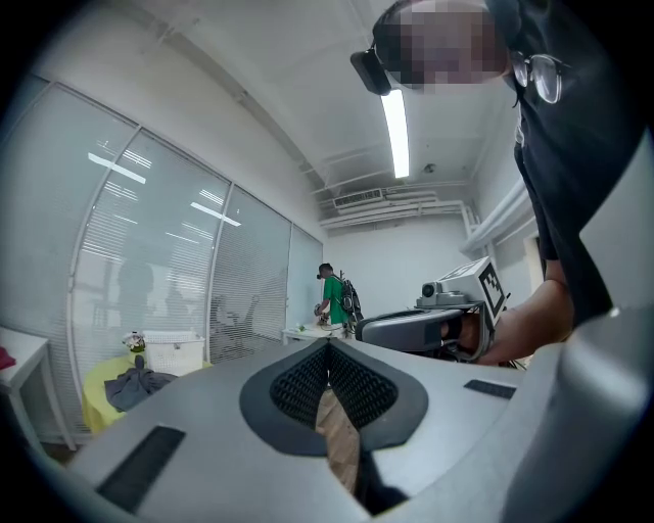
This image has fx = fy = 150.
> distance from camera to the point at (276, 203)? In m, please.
2.03 m.
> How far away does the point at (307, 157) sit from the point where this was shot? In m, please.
2.20 m.
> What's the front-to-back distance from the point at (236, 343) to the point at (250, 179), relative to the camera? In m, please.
0.33 m.
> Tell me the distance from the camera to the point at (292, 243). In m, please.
2.29 m.
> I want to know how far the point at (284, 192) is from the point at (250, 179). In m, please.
0.63 m.
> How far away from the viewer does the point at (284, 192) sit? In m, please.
2.20 m.
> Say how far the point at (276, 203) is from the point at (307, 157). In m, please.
0.97 m.
